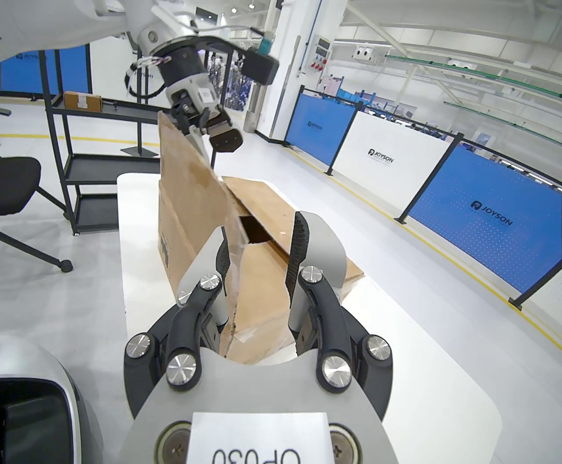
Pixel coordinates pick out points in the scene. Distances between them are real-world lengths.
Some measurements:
Prompt: Estimate the distance that separates the spot at pixel 109,72 and the spot at pixel 449,67.
Response: 5.57 m

Prompt: Work out how far the spot at pixel 239,335 is from the camera's viewpoint.
Response: 0.21 m

Prompt: How far is the spot at pixel 326,330 away from the spot at pixel 392,186?
Response: 3.27 m

Prompt: The spot at pixel 392,186 is how far from the camera?
Response: 2.78 m

Prompt: I want the depth gap: how far behind the spot at pixel 75,50 is the spot at pixel 449,67?
Response: 0.63 m

Prompt: Is the separation between the spot at pixel 326,330 and the camera under 0.13 m? Yes or no?
Response: Yes

Prompt: Does the spot at pixel 109,72 appear closer to the camera than the spot at pixel 88,457 in this picture? Yes or no?
Response: No

